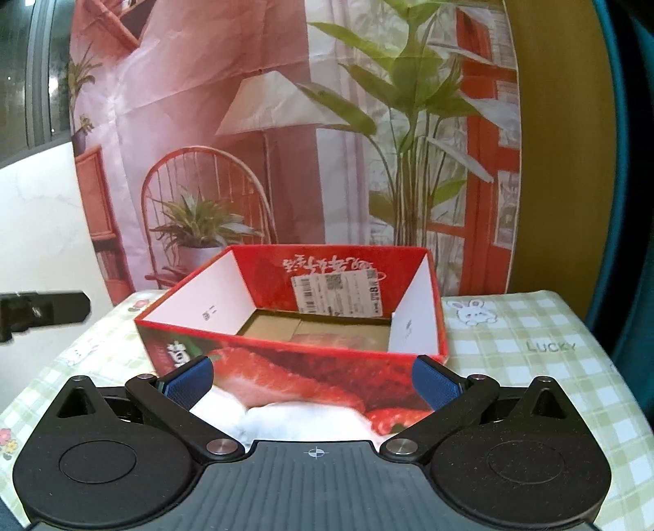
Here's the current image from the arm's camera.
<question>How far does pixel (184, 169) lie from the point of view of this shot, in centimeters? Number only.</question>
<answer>71.4</answer>
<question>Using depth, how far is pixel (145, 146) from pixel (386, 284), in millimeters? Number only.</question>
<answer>756</answer>
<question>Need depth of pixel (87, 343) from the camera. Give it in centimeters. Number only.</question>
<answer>51.3</answer>
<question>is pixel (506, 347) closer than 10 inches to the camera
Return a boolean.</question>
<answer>False</answer>
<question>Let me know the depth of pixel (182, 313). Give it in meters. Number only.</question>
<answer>0.397</answer>
